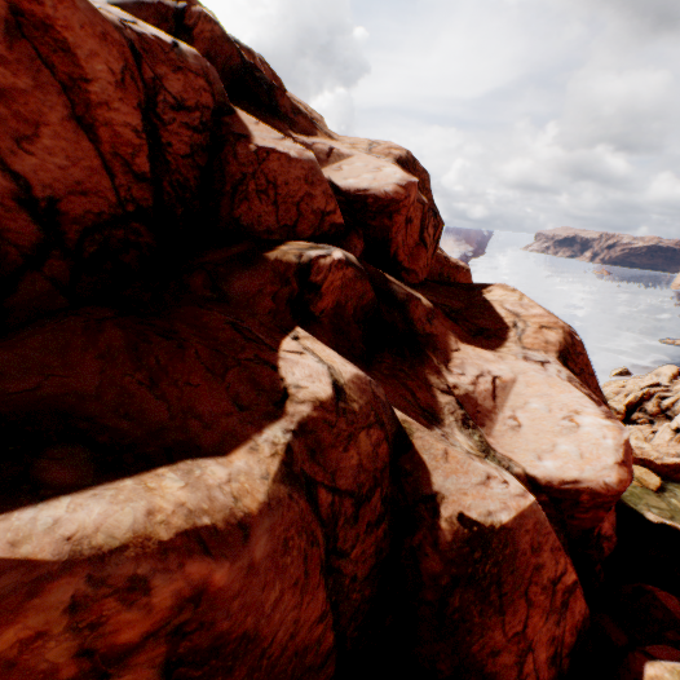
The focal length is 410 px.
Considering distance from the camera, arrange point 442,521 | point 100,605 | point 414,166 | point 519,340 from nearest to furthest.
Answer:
point 100,605 < point 442,521 < point 519,340 < point 414,166

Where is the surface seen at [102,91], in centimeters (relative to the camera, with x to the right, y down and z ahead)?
(-728, -764, 1400)

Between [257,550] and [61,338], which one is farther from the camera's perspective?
[61,338]

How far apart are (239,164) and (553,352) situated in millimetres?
16068

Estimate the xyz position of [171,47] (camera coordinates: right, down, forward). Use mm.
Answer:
(-6350, -11110, 17195)

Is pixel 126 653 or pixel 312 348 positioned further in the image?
pixel 312 348

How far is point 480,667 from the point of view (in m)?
9.90

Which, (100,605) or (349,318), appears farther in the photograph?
(349,318)

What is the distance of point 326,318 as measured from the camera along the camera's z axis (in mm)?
14980

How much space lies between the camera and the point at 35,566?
4.48m

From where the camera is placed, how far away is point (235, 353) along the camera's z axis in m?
10.4

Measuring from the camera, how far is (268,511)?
6.94 meters

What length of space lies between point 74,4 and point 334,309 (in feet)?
37.0

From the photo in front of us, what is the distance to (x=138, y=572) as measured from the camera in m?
4.97

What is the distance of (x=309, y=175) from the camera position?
59.3 feet

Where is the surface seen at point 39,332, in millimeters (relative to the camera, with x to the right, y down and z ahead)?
(-6671, -107, 9800)

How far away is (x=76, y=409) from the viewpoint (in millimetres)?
7397

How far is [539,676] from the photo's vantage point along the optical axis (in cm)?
1070

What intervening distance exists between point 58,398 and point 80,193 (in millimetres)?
9100

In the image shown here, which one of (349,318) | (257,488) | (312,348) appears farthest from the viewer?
(349,318)

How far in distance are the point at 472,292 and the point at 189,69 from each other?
1733cm

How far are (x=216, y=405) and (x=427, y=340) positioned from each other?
1071 cm

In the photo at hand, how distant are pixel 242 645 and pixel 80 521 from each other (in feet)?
10.3
